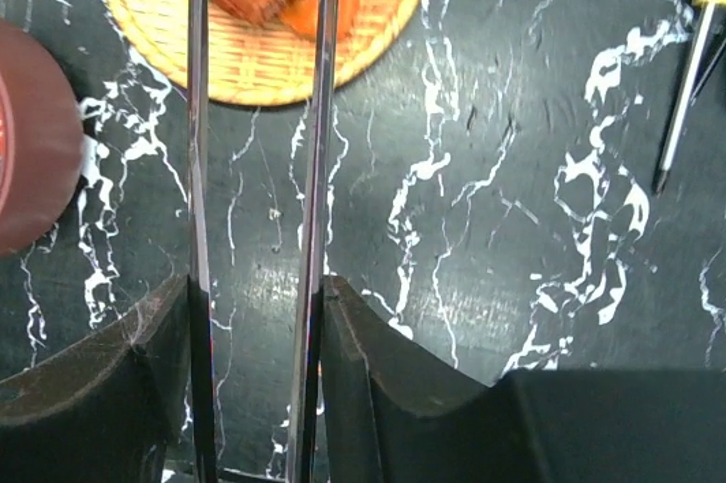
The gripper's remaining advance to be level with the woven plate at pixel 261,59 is 18.7 centimeters.
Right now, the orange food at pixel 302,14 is 19.2 centimeters from the gripper tips.
